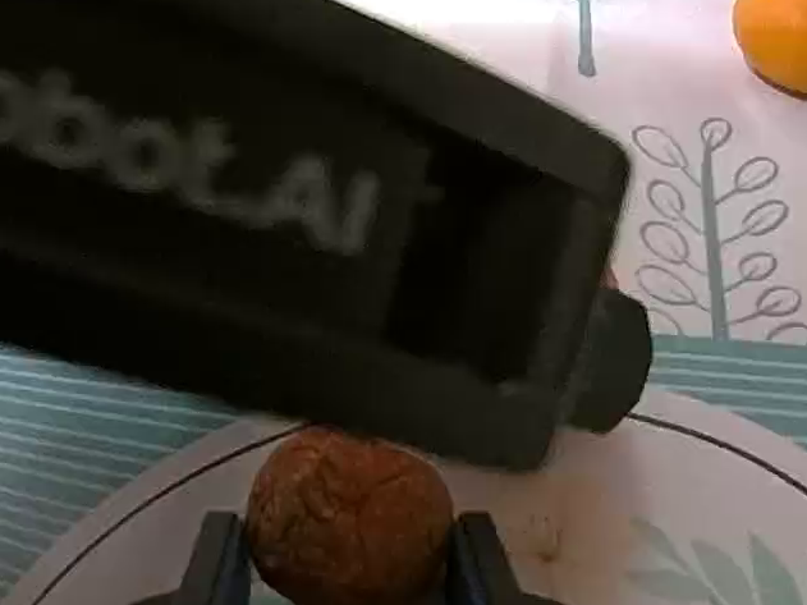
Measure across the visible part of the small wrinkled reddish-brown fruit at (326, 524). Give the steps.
Physical size ≈ 3.0 cm
Opposite edges: (248, 506), (443, 552)
Apparent size = √((443 − 248)² + (552 − 506)²) = 200 px
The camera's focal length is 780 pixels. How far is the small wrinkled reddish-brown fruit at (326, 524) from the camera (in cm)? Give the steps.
Depth = focal length × physical size / apparent size = 780 × 3.0 / 200 = 11.7 cm
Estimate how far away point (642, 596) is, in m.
0.12
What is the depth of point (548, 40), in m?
0.21
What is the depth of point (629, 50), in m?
0.20
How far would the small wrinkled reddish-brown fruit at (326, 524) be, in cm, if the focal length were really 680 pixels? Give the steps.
Depth = focal length × physical size / apparent size = 680 × 3.0 / 200 = 10.2 cm
